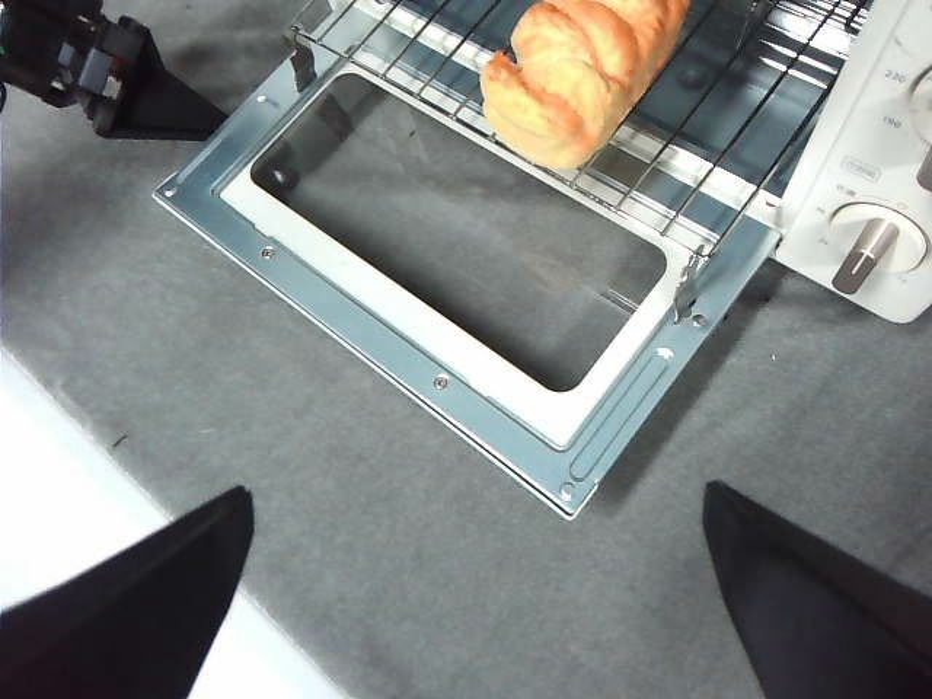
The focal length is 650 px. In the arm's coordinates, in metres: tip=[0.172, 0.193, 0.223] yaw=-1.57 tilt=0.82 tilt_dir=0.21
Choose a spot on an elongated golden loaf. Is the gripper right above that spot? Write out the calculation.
Elongated golden loaf: pixel (583, 66)
Going straight down, the gripper lands at: (569, 589)
Error right in the picture ≈ 0.025 m
Error up in the picture ≈ 0.181 m
Picture right, in the arm's axes = (cos(yaw), sin(yaw)) = (cos(-1.57), sin(-1.57)) = (0.001, -1.000)
Picture up, in the arm's axes = (-sin(yaw), cos(yaw)) = (1.000, 0.001)
Move = error right × picture right + error up × picture up = 0.025 × (0.001, -1.000) + 0.181 × (1.000, 0.001) = (0.181, -0.025) m
New position = tip + move = (0.172, 0.193) + (0.181, -0.025) = (0.353, 0.168) m
Length of the move = √(0.181² + (-0.025)²) = 0.183 m
Lined up (within 0.02 m)? 0.183 ≥ 0.02, so no
